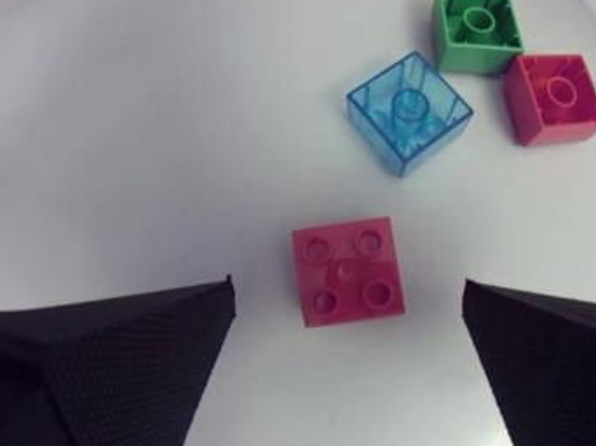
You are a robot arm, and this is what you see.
**Question:** the red brick at 349,272 how wide
A: 3.2 cm
B: 6.5 cm
**Answer:** A

